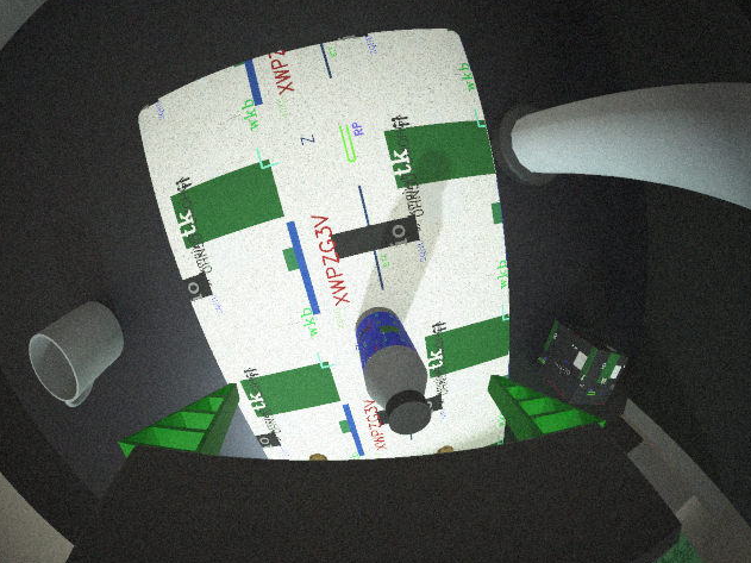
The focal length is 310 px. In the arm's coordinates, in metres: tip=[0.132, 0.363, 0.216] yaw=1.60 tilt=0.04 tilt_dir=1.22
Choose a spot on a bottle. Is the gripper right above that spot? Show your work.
Bottle: at (393, 370)
Spot straight below the gripper: (343, 273)
Offset right in the picture ~ 0.030 m
Offset up in the picture ~ -0.043 m
Picture right, in the arm's axes = (cos(yaw), sin(yaw)) = (cos(1.60), sin(1.60)) = (-0.029, 1.000)
Picture up, in the arm's axes = (-sin(yaw), cos(yaw)) = (-1.000, -0.029)
Move = offset right * picture right + offset up * picture up = 0.030 * (-0.029, 1.000) + (-0.043) * (-1.000, -0.029) = (0.042, 0.031) m
Goal = tip + move = (0.132, 0.363) + (0.042, 0.031) = (0.174, 0.394) m
Distance to move = sqrt(0.042**2 + 0.031**2) = 0.052 m
Lined up (within 0.02 m)? 0.052 >= 0.02, so no
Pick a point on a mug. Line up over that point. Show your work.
Mug: at (82, 346)
Spot straight below the gripper: (343, 273)
Offset right in the picture ~ -0.282 m
Offset up in the picture ~ -0.042 m
Picture right, in the arm's axes = (cos(yaw), sin(yaw)) = (cos(1.60), sin(1.60)) = (-0.029, 1.000)
Picture up, in the arm's axes = (-sin(yaw), cos(yaw)) = (-1.000, -0.029)
Move = offset right * picture right + offset up * picture up = -0.282 * (-0.029, 1.000) + (-0.042) * (-1.000, -0.029) = (0.050, -0.281) m
Goal = tip + move = (0.132, 0.363) + (0.050, -0.281) = (0.182, 0.082) m
Distance to move = sqrt(0.050**2 + (-0.281)**2) = 0.285 m
Lined up before moving (within 0.02 m)? 0.285 >= 0.02, so no
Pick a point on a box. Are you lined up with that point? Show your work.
Box: at (580, 364)
Spot straight below the gripper: (343, 273)
Offset right in the picture ~ 0.272 m
Offset up in the picture ~ -0.089 m
Picture right, in the arm's axes = (cos(yaw), sin(yaw)) = (cos(1.60), sin(1.60)) = (-0.029, 1.000)
Picture up, in the arm's axes = (-sin(yaw), cos(yaw)) = (-1.000, -0.029)
Move = offset right * picture right + offset up * picture up = 0.272 * (-0.029, 1.000) + (-0.089) * (-1.000, -0.029) = (0.081, 0.275) m
Goal = tip + move = (0.132, 0.363) + (0.081, 0.275) = (0.213, 0.638) m
Distance to move = sqrt(0.081**2 + 0.275**2) = 0.287 m
Lined up (within 0.02 m)? 0.287 >= 0.02, so no
